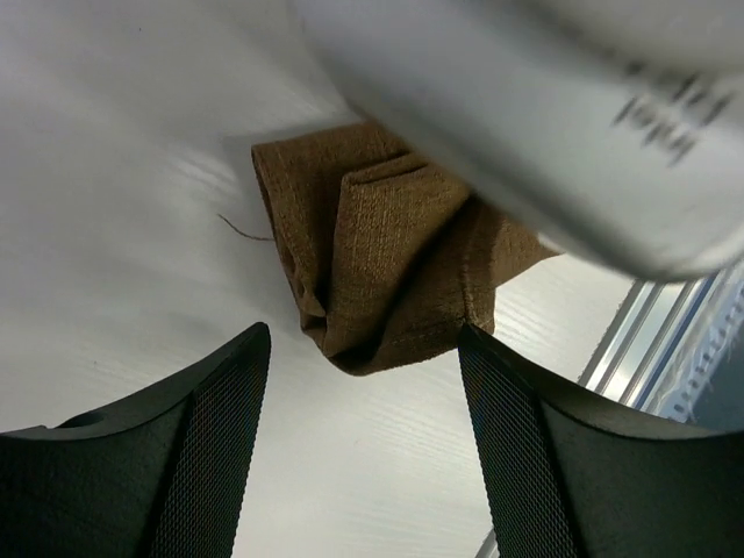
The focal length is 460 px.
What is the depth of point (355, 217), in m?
0.134
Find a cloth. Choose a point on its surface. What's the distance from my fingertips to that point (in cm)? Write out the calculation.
Where the fingertips would meet: at (362, 337), depth ≈ 14.9 cm
Cloth: at (396, 258), depth ≈ 14.8 cm
Forward = object depth - fingertip depth = 14.8 - 14.9 = -0.1 cm
Right of the fingertips ≈ 1.1 cm
Down from the fingertips ≈ -2.6 cm
Distance = √(forward² + right² + down²) = √((-0.1)² + 1.1² + (-2.6)²) = 2.8 cm
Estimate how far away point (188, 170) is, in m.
0.159
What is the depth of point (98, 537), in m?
0.061
